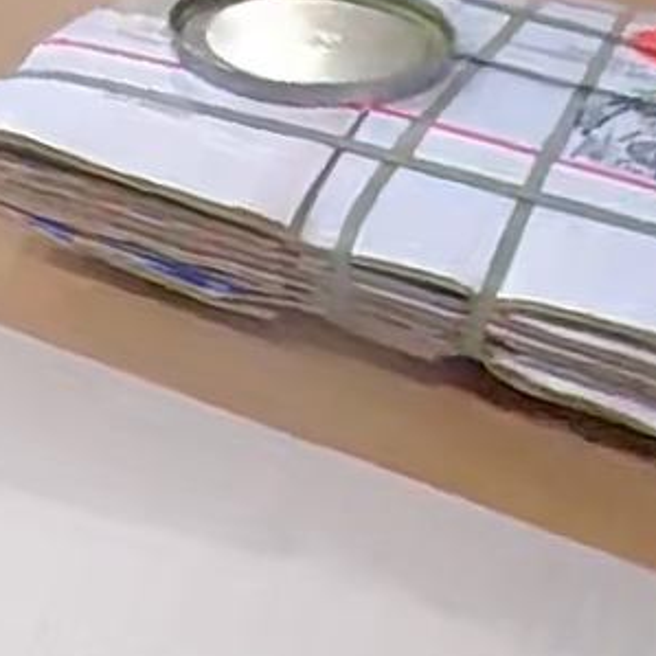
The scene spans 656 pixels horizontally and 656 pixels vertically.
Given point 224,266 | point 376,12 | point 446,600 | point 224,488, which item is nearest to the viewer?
point 446,600

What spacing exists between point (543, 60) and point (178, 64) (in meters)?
0.230

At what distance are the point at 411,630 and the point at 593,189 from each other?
0.896ft

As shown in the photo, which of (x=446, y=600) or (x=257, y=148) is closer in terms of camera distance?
(x=446, y=600)

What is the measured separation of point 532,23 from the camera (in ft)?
2.774

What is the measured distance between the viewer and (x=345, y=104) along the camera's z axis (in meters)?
0.705

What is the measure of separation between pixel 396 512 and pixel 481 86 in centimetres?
28.9

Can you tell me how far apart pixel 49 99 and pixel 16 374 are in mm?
159

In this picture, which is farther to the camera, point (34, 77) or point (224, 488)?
point (34, 77)

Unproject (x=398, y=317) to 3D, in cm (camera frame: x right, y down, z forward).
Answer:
(3.6, -0.6, 65.1)

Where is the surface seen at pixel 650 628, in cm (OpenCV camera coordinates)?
(14.0, 13.0, 54.1)

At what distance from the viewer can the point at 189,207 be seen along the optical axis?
66.0 cm

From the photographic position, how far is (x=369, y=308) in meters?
0.651

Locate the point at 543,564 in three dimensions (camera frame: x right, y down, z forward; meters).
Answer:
(0.096, 0.106, 0.562)

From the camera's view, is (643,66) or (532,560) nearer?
(532,560)

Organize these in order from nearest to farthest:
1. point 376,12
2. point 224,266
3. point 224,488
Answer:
point 224,488 < point 224,266 < point 376,12

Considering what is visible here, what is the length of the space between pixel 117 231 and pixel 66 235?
0.106 feet

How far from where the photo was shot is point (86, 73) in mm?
720

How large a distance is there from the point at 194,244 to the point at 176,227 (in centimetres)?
1.3

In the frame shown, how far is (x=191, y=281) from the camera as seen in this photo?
2.248ft

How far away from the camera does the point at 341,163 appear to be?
2.221 feet

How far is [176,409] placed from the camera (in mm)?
639

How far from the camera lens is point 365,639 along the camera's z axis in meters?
0.520
